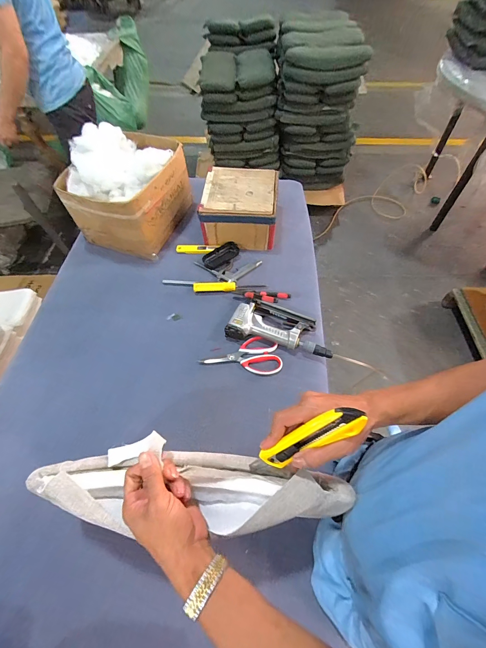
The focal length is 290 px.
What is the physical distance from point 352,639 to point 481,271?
2.031 m

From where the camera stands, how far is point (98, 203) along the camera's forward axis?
28.31 inches

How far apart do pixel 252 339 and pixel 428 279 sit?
1541 mm

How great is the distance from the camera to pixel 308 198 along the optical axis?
201.4 centimetres

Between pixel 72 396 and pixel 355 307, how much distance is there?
4.831ft

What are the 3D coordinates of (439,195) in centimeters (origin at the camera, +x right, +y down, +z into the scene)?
(154.2, -100.5, 224.9)

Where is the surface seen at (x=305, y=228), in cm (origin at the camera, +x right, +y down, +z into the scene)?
(20.1, -30.5, 92.3)

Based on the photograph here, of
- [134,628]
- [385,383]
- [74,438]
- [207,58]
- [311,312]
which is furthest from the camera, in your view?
[207,58]

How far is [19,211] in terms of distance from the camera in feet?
5.379

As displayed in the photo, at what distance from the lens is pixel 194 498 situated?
0.377 metres

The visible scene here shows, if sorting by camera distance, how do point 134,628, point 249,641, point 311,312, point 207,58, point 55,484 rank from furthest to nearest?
point 207,58, point 311,312, point 134,628, point 55,484, point 249,641

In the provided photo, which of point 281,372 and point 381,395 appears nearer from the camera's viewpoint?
point 381,395

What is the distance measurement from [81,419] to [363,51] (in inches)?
78.78

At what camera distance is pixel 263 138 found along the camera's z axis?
1825mm

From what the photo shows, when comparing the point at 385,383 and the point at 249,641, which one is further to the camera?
the point at 385,383

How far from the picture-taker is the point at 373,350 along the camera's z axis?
1515mm

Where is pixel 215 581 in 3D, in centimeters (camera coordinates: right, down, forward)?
(-2.8, 26.4, 29.5)

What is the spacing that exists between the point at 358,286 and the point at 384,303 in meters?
0.175

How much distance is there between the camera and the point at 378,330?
1586mm

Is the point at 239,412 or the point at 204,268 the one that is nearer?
the point at 239,412

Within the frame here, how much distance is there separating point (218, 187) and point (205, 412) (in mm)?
631

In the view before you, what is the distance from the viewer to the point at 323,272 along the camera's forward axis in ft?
5.976

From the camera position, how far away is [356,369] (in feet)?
4.820
